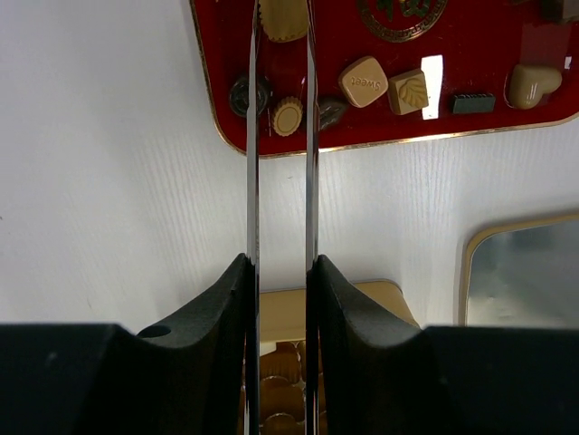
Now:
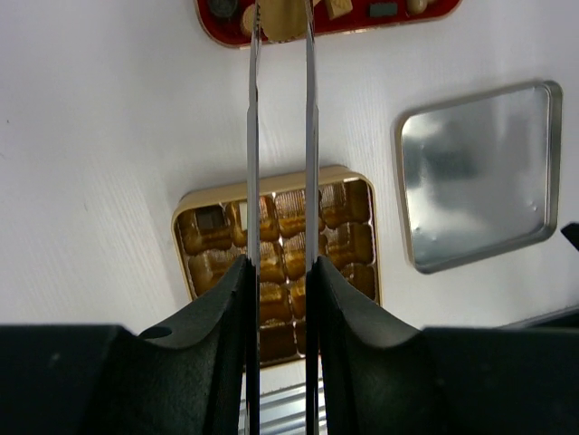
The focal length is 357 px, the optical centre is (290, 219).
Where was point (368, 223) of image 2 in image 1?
hidden
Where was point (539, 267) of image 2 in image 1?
out of view
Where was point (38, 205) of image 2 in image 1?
[42, 301]
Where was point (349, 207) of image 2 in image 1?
hidden
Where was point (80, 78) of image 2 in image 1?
[77, 178]
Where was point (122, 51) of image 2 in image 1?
[124, 149]
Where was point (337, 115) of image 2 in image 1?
[391, 227]
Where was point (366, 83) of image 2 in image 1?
[435, 191]
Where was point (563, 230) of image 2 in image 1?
out of view
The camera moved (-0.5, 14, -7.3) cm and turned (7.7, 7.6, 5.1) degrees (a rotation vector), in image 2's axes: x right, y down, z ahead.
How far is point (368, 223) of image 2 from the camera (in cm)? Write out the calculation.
In image 1: hidden, so can't triangulate
Depth by eye ≈ 33.1 cm
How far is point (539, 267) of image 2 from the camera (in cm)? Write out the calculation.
In image 1: out of view, so can't triangulate
Depth by eye ≈ 44.9 cm
